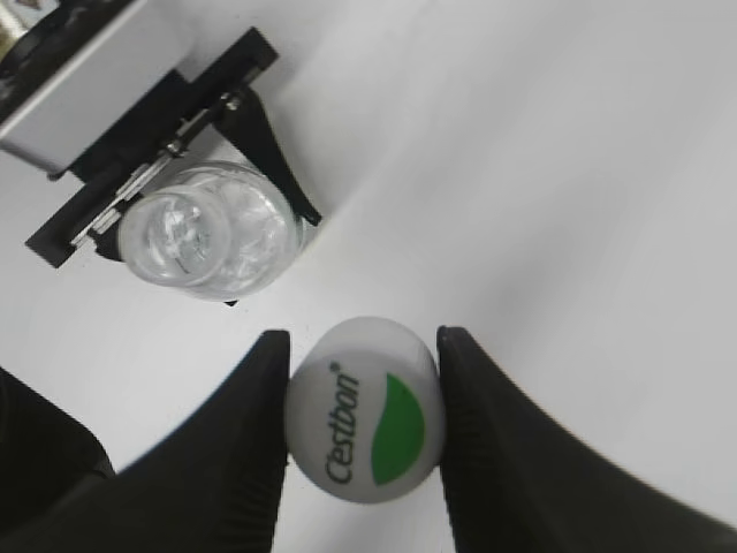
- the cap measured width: 1.1 in
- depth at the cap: 3.9 in
